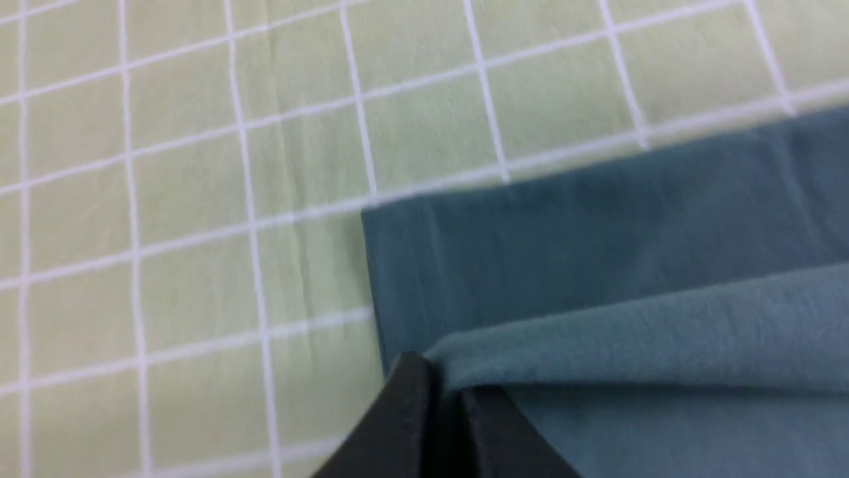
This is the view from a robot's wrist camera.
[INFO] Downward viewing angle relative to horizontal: 73°
